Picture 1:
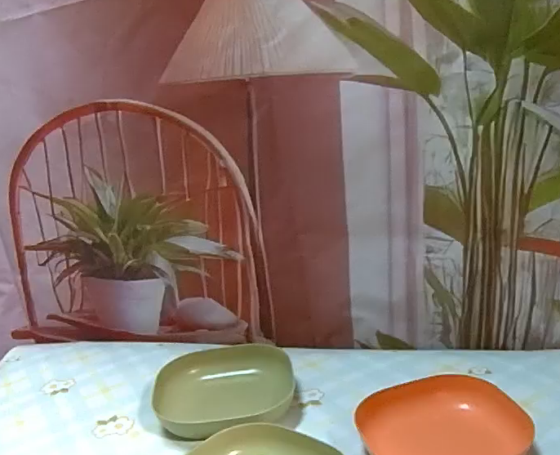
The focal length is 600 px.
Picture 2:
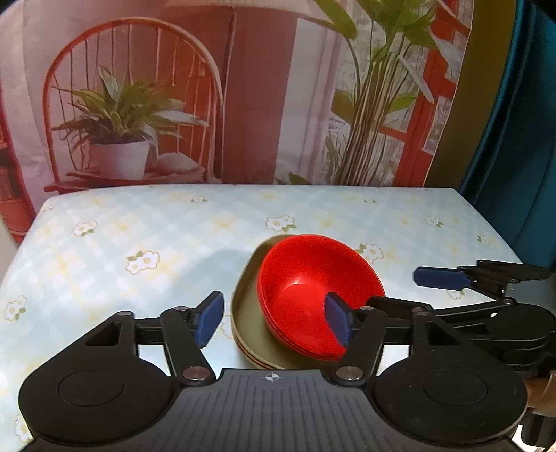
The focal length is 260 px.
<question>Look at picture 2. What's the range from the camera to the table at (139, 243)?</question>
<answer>319 mm.</answer>
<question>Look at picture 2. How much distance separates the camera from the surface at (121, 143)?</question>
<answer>433 mm.</answer>
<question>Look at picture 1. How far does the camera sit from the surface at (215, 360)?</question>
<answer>668 mm.</answer>
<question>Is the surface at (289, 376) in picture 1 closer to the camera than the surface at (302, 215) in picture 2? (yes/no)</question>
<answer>No.</answer>
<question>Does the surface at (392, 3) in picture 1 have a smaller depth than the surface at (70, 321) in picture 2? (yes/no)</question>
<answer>No.</answer>
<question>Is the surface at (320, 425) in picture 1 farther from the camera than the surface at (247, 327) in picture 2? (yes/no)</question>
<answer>Yes.</answer>
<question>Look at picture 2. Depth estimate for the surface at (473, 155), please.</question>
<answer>606 mm.</answer>
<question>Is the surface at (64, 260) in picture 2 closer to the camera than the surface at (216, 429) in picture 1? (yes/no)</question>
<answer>Yes.</answer>
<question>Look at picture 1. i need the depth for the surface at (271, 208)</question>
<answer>766 mm.</answer>
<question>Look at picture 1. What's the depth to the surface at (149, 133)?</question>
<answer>778 mm.</answer>
